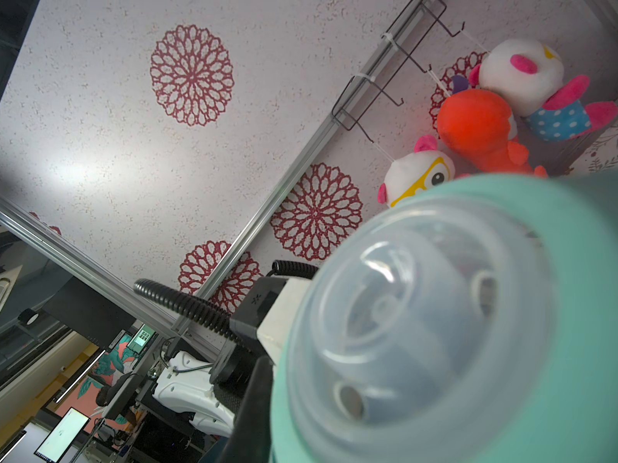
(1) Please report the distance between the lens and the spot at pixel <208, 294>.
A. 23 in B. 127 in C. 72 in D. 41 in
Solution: A
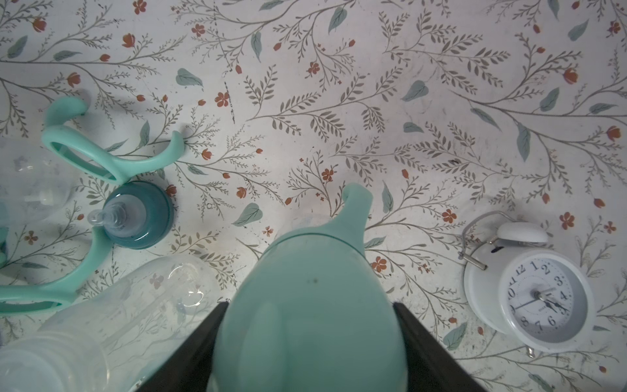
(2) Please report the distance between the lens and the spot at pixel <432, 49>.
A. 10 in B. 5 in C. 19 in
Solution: A
